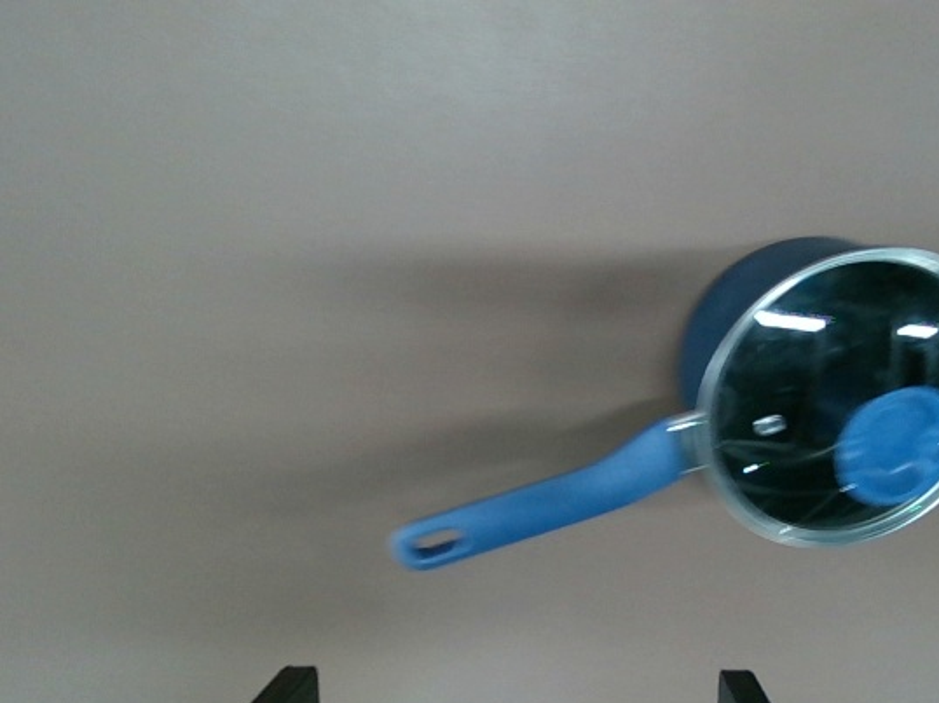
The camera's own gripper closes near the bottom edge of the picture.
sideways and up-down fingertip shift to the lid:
Right by 15.9 centimetres, up by 5.9 centimetres.
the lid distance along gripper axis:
19.1 centimetres.
